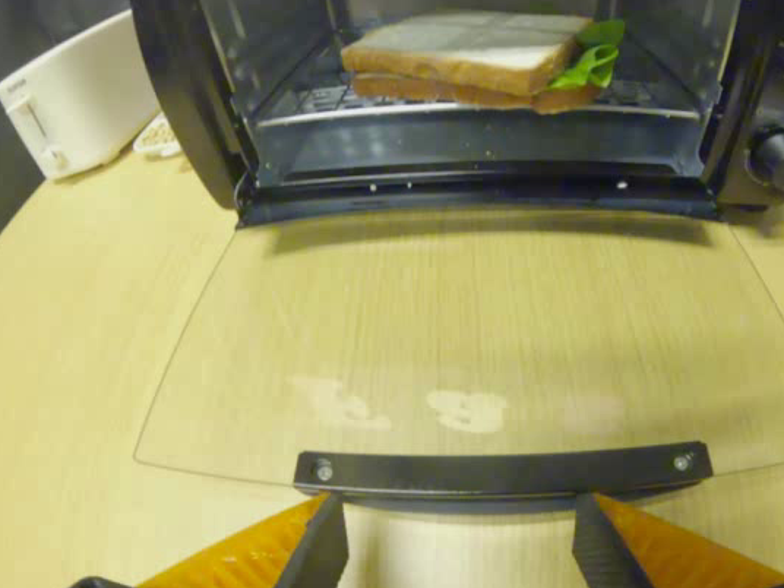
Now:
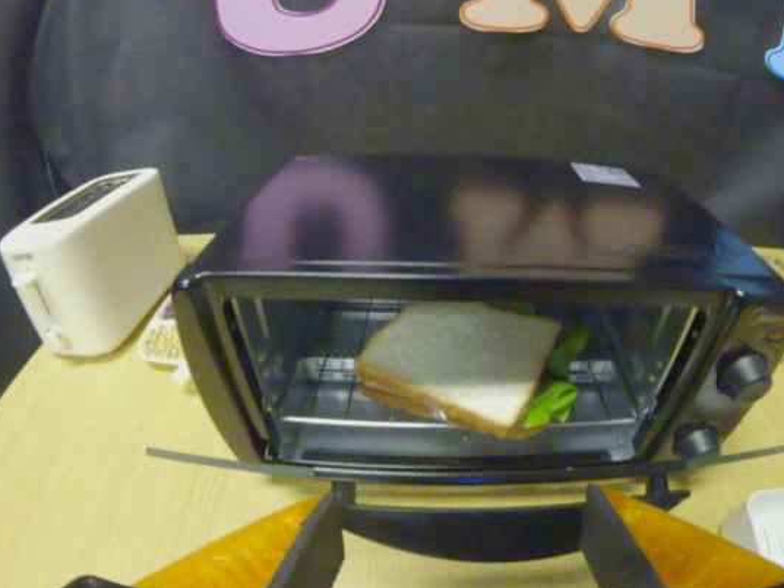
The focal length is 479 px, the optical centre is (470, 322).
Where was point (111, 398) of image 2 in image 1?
[107, 208]
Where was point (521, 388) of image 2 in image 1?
[546, 48]
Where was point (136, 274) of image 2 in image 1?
[138, 90]
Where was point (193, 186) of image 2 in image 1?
hidden
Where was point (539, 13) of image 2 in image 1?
out of view
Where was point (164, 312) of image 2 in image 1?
[168, 122]
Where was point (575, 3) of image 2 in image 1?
out of view
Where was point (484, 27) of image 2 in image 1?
out of view
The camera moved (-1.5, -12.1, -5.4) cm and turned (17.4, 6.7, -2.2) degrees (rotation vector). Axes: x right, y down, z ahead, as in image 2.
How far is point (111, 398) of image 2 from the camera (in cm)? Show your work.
Same point in image 1: (107, 208)
Lens distortion: too large to triangulate
Depth ~ 35.6 cm
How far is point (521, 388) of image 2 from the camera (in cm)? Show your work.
Same point in image 1: (546, 48)
Lens distortion: too large to triangulate
Depth ~ 27.1 cm
